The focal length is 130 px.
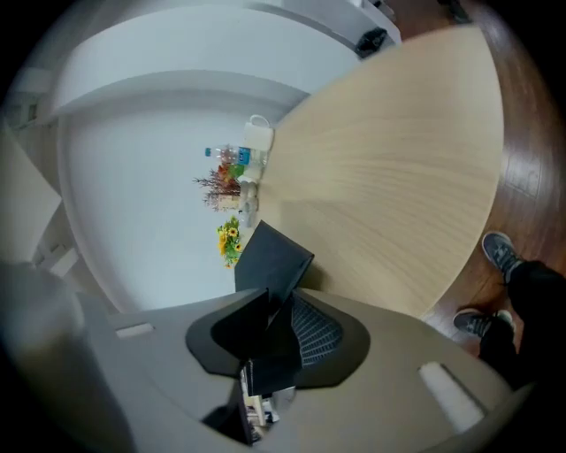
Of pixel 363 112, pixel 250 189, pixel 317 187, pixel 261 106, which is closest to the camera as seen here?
pixel 363 112

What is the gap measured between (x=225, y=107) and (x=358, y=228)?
102.7cm

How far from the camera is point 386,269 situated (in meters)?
0.095

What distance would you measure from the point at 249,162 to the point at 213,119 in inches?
22.57

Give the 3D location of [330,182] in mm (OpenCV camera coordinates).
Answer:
(62, -56, 170)

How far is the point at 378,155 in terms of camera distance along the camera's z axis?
10.4cm

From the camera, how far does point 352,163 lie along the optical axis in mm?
135

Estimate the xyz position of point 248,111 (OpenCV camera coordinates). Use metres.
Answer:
(-0.241, -0.755, 0.716)

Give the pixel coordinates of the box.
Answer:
(272, 257)

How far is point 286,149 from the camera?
0.311 meters

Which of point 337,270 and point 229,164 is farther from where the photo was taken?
point 229,164

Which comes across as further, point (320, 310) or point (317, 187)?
point (317, 187)

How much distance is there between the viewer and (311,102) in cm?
21.0

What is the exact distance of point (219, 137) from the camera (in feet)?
2.388

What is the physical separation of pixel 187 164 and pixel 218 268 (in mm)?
848

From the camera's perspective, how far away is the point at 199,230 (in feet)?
2.924

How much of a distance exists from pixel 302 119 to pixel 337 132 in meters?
0.134

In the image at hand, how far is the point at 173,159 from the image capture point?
0.663 m
